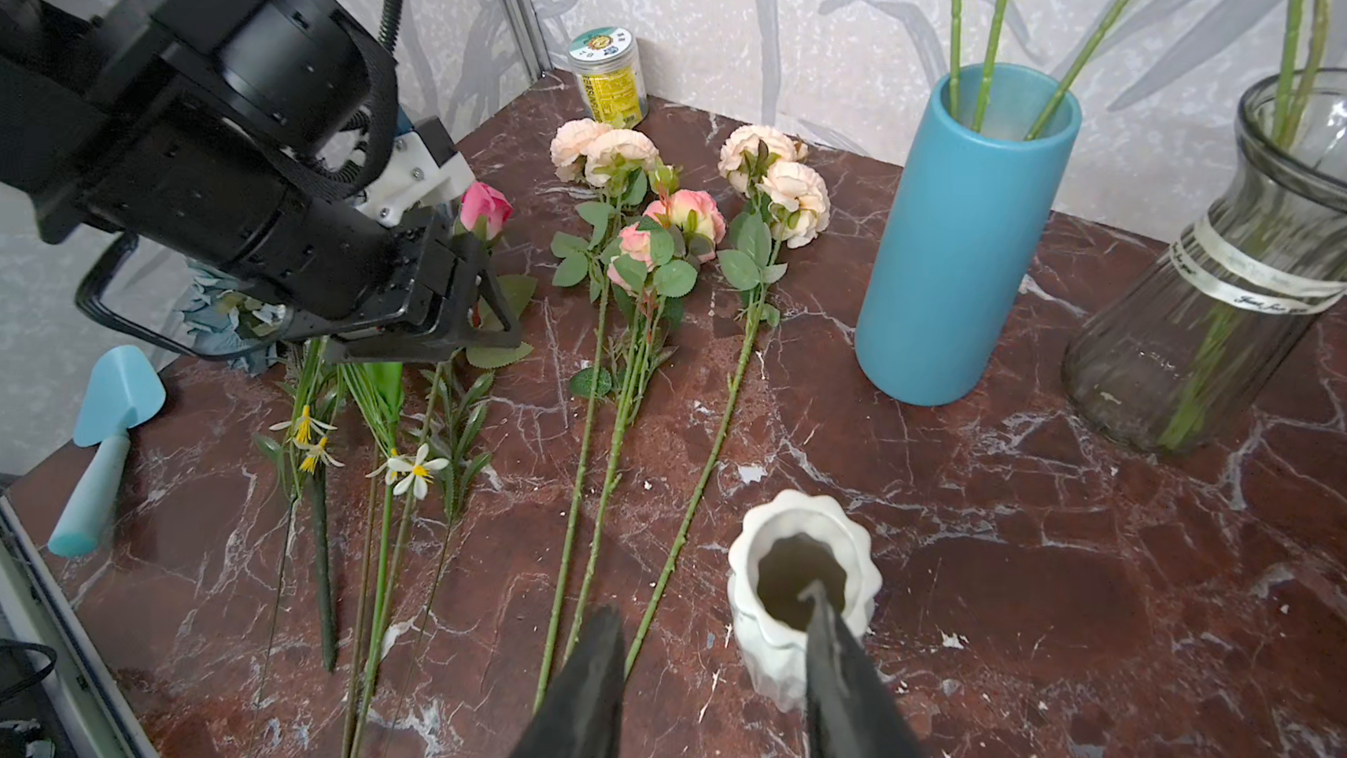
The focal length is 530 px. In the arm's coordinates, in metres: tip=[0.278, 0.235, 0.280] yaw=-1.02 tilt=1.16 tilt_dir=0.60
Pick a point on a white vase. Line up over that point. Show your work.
White vase: at (773, 644)
Spot straight below the gripper: (767, 744)
Error right in the image: about 0.009 m
Error up in the image: about 0.015 m
Image right, in the arm's axes = (cos(yaw), sin(yaw)) = (cos(-1.02), sin(-1.02)) = (0.523, -0.852)
Image up, in the arm's axes = (-sin(yaw), cos(yaw)) = (0.852, 0.523)
Move = error right * image right + error up * image up = 0.009 * (0.523, -0.852) + 0.015 * (0.852, 0.523) = (0.017, 0.000) m
Goal = tip + move = (0.278, 0.235) + (0.017, 0.000) = (0.295, 0.235) m
Length of the move = sqrt(0.017^2 + 0.000^2) = 0.017 m
Lined up before moving (within 0.02 m)? 0.017 < 0.02, so yes
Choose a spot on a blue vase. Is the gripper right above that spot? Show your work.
Blue vase: at (978, 185)
Spot straight below the gripper: (767, 744)
Error right in the image: about 0.126 m
Error up in the image: about 0.202 m
Image right, in the arm's axes = (cos(yaw), sin(yaw)) = (cos(-1.02), sin(-1.02)) = (0.523, -0.852)
Image up, in the arm's axes = (-sin(yaw), cos(yaw)) = (0.852, 0.523)
Move = error right * image right + error up * image up = 0.126 * (0.523, -0.852) + 0.202 * (0.852, 0.523) = (0.238, -0.002) m
Goal = tip + move = (0.278, 0.235) + (0.238, -0.002) = (0.516, 0.233) m
Length of the move = sqrt(0.238^2 + (-0.002)^2) = 0.238 m
Lined up (within 0.02 m)? 0.238 >= 0.02, so no
